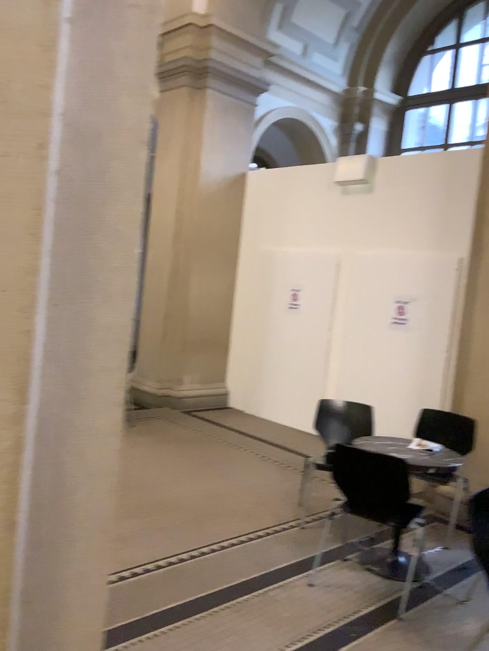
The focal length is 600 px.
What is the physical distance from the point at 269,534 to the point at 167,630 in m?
1.29

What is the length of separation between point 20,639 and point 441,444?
3.28 m

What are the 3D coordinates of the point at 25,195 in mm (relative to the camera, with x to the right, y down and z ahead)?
(-379, -225, 1038)

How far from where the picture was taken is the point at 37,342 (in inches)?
48.1

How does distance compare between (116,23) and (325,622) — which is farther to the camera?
(325,622)

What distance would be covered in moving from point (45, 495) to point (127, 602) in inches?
76.5

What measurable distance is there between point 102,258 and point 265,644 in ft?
7.14

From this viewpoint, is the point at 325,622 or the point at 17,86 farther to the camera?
the point at 325,622

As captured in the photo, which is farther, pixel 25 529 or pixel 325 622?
pixel 325 622

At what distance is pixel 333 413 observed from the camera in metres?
4.53

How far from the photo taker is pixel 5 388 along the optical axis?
1053 millimetres

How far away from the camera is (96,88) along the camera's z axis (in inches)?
47.8

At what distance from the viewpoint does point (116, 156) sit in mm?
1239

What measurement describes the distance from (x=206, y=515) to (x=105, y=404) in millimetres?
3061

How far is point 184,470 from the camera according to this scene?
4.97 metres

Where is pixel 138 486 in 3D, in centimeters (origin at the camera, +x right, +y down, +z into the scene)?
(-79, 121, 451)

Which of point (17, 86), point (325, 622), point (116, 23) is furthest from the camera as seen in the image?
point (325, 622)

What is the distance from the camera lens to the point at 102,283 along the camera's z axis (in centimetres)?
126

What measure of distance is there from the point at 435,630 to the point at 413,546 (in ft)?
1.45

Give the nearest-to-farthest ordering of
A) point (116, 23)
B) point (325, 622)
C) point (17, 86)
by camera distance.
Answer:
point (17, 86)
point (116, 23)
point (325, 622)

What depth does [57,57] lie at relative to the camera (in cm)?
119

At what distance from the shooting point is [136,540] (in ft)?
11.9

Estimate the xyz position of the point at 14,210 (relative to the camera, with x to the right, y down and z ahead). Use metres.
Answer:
(-0.40, -0.20, 1.04)
